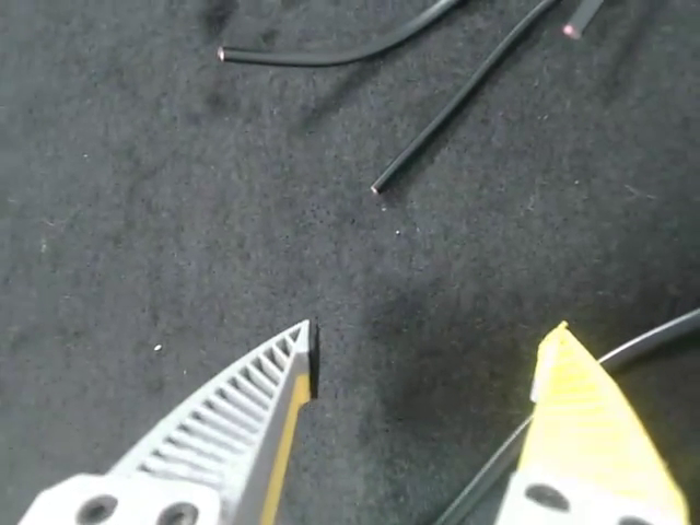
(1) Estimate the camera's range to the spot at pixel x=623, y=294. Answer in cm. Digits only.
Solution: 14.3
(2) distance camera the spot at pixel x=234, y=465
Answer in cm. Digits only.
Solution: 8.6
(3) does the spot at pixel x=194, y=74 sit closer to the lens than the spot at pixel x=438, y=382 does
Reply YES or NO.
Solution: NO
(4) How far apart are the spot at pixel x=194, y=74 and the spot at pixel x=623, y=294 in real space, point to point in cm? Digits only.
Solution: 19.6
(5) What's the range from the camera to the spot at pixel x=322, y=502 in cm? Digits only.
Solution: 16.3
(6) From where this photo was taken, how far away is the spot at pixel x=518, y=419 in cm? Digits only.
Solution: 14.6
